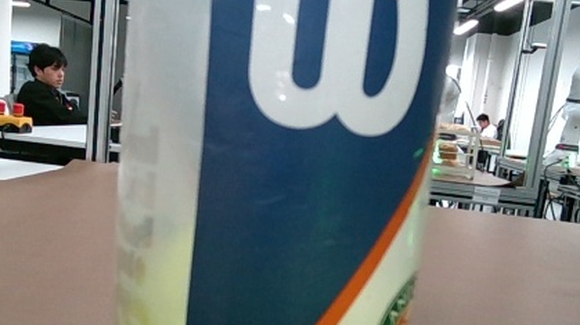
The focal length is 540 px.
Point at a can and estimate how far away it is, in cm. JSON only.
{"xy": [292, 187], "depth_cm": 9.8}
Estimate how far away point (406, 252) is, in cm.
11.1
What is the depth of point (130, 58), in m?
0.108
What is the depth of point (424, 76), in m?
0.103
